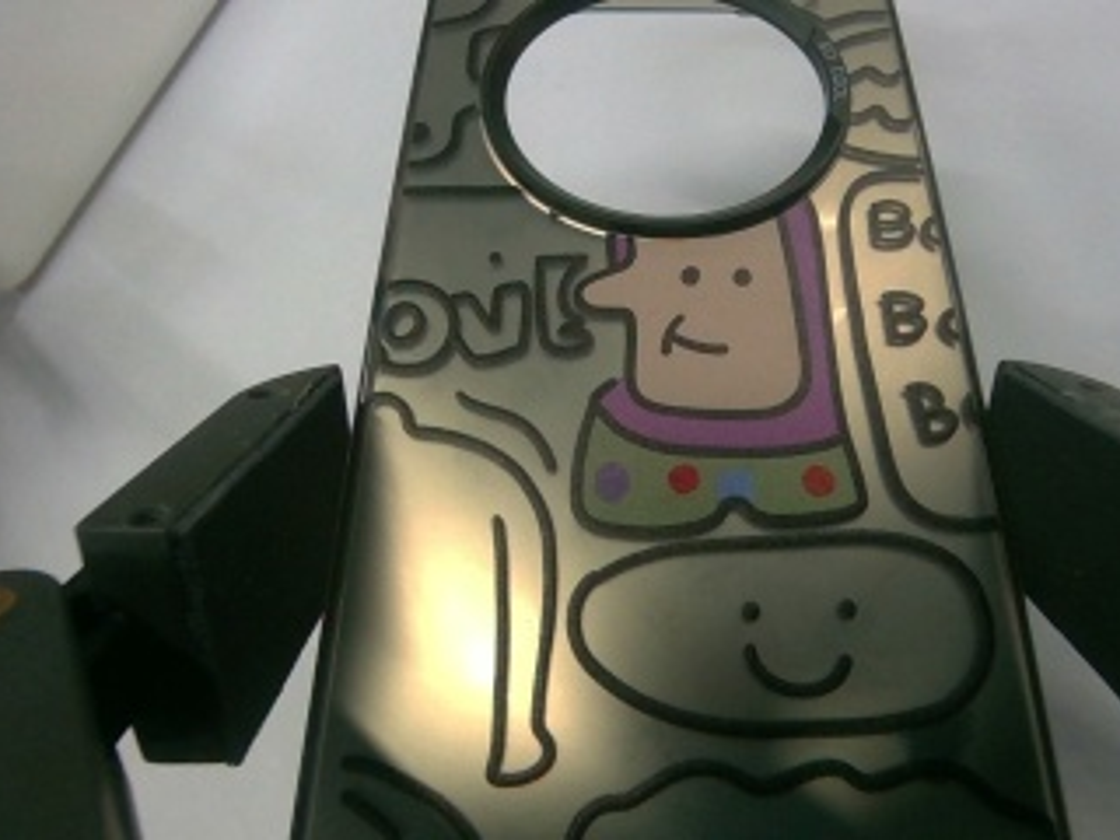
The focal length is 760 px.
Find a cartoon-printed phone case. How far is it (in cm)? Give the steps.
Location: (677, 621)
Edge pixels: (358, 419), (978, 419)
Size in pixels = 978 - 358 = 620 px
Real size ≈ 7.0 cm
Distance from the camera = focal length · real size / size in pixels = 760 · 7.0 / 620 = 8.6 cm
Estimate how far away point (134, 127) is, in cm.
33.0
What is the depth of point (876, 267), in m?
0.09
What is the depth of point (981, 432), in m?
0.09
